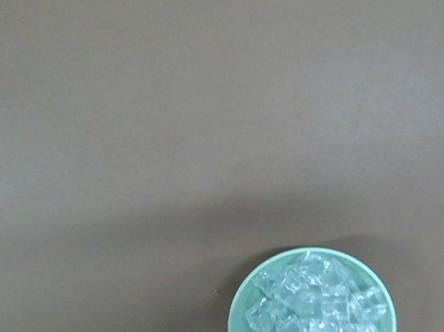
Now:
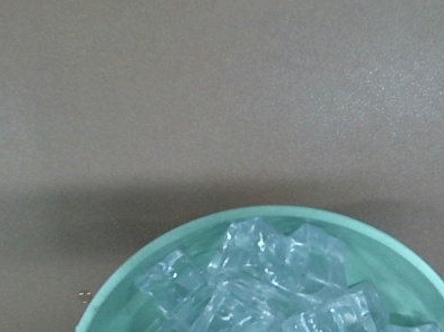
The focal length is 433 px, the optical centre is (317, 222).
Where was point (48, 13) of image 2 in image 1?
[195, 167]
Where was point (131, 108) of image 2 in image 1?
[233, 204]
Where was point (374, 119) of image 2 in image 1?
[345, 199]
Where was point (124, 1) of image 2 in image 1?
[227, 158]
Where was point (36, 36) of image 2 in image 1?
[190, 177]
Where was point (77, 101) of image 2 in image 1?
[209, 204]
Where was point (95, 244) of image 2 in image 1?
[221, 267]
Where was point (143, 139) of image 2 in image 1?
[240, 218]
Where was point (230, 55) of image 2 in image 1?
[276, 176]
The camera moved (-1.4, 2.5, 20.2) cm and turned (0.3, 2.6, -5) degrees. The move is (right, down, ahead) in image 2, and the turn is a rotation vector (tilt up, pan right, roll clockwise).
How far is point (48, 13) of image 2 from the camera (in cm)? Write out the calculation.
Match in image 1: (195, 167)
Lens distortion: small
Corrected for the turn = (195, 167) rotated by (-0.3, -2.6, 5) degrees = (179, 157)
Parallax in y = 157 - 13 = 144 px
Pixels from centre = 157 - 222 = -65 px
Depth = (focal length * move down - pixels from centre * move ahead) / parallax = (433 * 2.5 - (-65) * 20.2) / 144 = (1082.5 - (-1313)) / 144 = 2395.5 / 144 = 16.6 cm
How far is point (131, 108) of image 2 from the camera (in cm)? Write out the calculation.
Match in image 1: (233, 204)
Lens distortion: small
Corrected for the turn = (233, 204) rotated by (-0.3, -2.6, 5) degrees = (214, 198)
Parallax in y = 198 - 108 = 90 px
Pixels from centre = 198 - 222 = -24 px
Depth = (focal length * move down - pixels from centre * move ahead) / parallax = (433 * 2.5 - (-24) * 20.2) / 90 = (1082.5 - (-484.8)) / 90 = 1567.3 / 90 = 17.4 cm
